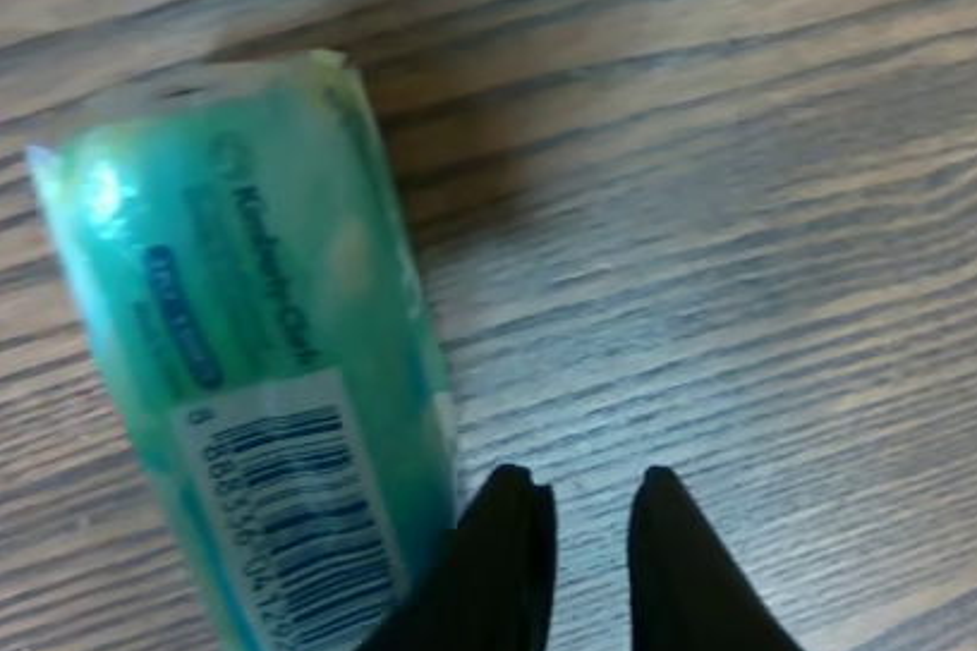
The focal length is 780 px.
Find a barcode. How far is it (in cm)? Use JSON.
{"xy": [281, 470], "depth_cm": 8.1}
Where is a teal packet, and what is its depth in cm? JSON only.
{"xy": [214, 183], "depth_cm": 7.2}
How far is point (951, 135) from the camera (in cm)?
13.2
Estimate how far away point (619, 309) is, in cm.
13.3
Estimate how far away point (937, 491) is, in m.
0.156
